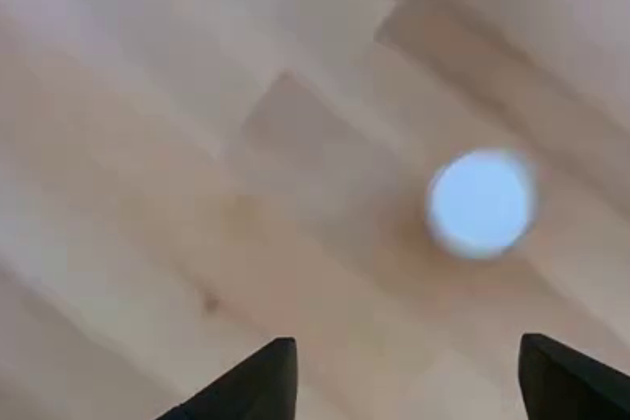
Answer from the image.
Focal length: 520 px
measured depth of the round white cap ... 136 millimeters
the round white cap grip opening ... 29 millimeters
